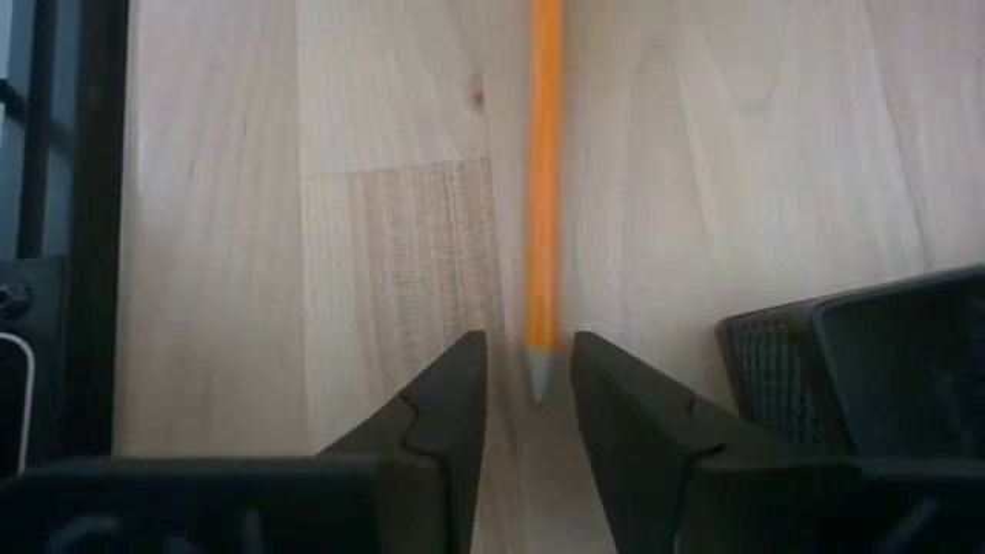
The sideways and vertical offset from the gripper's axis to the orange pencil is 2 mm to the right and 60 mm up.
In the pointing direction, the distance still to close between the jaws and the orange pencil is 33 mm.
